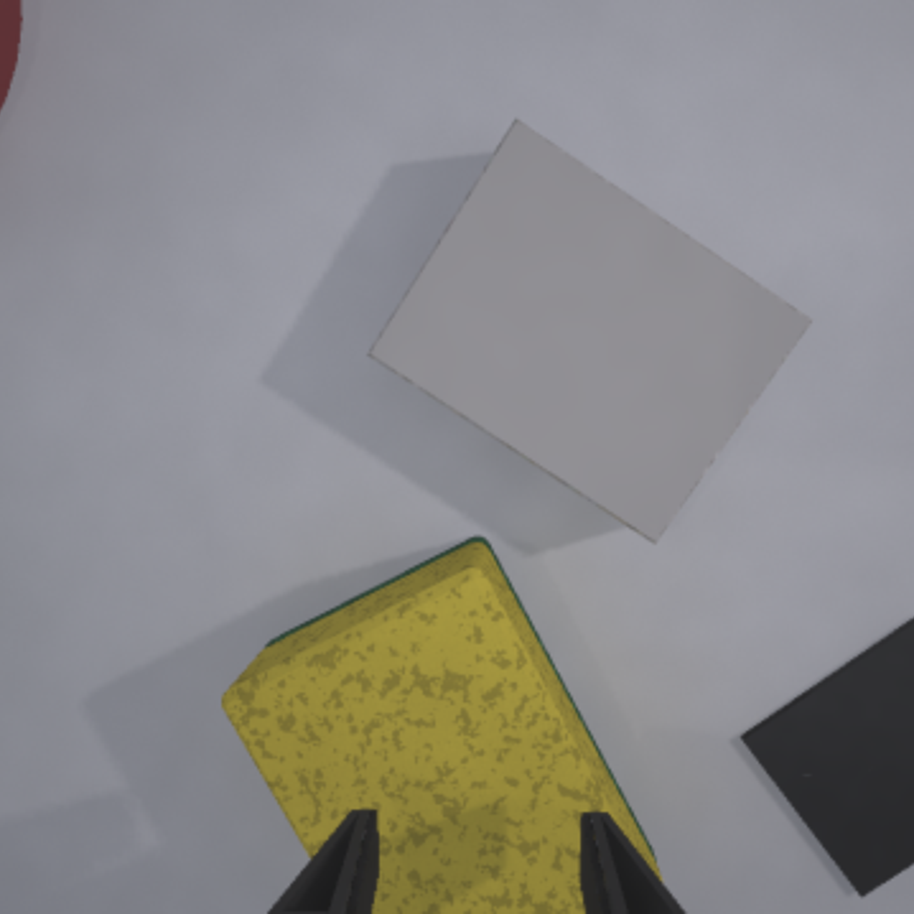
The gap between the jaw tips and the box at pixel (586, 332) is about 10.2cm.
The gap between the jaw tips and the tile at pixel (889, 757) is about 11.0cm.
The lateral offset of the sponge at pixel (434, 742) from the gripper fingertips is 1.0cm to the left.
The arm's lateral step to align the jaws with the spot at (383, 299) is 2.3cm to the left.
